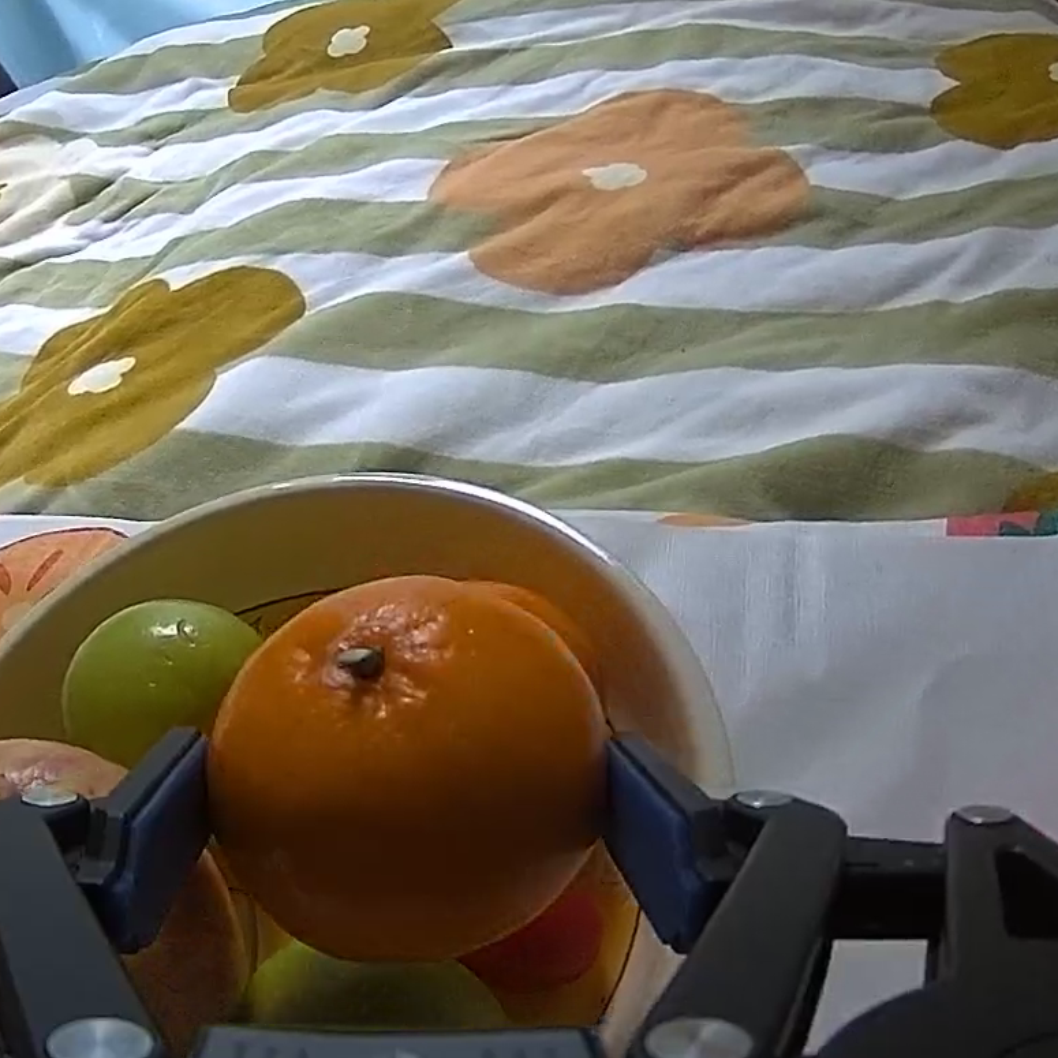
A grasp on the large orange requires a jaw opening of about 5.1 centimetres.
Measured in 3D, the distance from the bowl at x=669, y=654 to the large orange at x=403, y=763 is 10.8 centimetres.
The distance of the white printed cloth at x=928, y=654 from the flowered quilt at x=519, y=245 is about 53.3 centimetres.
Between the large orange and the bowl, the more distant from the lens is the bowl.
